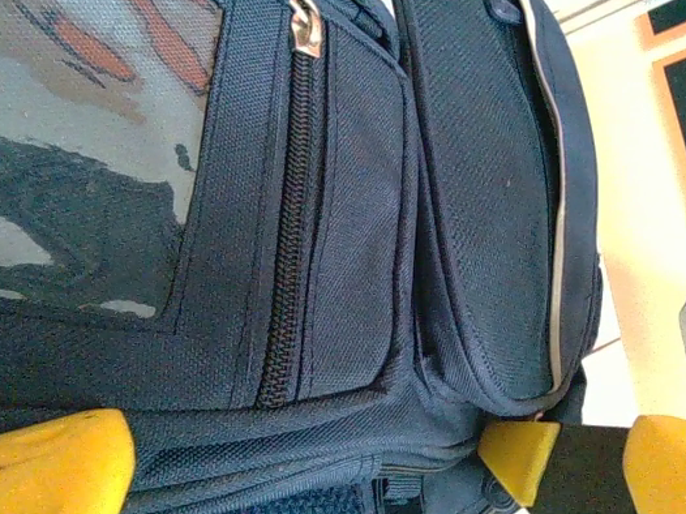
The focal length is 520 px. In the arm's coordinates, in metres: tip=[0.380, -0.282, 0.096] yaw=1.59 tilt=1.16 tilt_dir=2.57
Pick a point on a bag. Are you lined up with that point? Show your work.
Bag: at (274, 222)
Where the gripper would land if it went straight down: (253, 445)
Error right in the picture ≈ -0.004 m
Error up in the picture ≈ 0.051 m
Picture right, in the arm's axes = (cos(yaw), sin(yaw)) = (cos(1.59), sin(1.59)) = (-0.019, 1.000)
Picture up, in the arm's axes = (-sin(yaw), cos(yaw)) = (-1.000, -0.019)
Move = error right · picture right + error up · picture up = -0.004 · (-0.019, 1.000) + 0.051 · (-1.000, -0.019) = (-0.051, -0.005) m
Target = tip + move = (0.380, -0.282) + (-0.051, -0.005) = (0.329, -0.287) m
Length of the move = √((-0.051)² + (-0.005)²) = 0.051 m
Lined up (within 0.02 m)? 0.051 ≥ 0.02, so no
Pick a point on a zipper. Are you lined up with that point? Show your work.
Zipper: at (307, 21)
Where the gripper would land if it went straight down: (253, 445)
Error right in the picture ≈ -0.007 m (measured parallel to the ground, though from here the point appears right of the landing spot)
Error up in the picture ≈ 0.109 m
Picture right, in the arm's axes = (cos(yaw), sin(yaw)) = (cos(1.59), sin(1.59)) = (-0.019, 1.000)
Picture up, in the arm's axes = (-sin(yaw), cos(yaw)) = (-1.000, -0.019)
Move = error right · picture right + error up · picture up = -0.007 · (-0.019, 1.000) + 0.109 · (-1.000, -0.019) = (-0.109, -0.009) m
Target = tip + move = (0.380, -0.282) + (-0.109, -0.009) = (0.271, -0.291) m
Length of the move = √((-0.109)² + (-0.009)²) = 0.109 m
Lined up (within 0.02 m)? 0.109 ≥ 0.02, so no
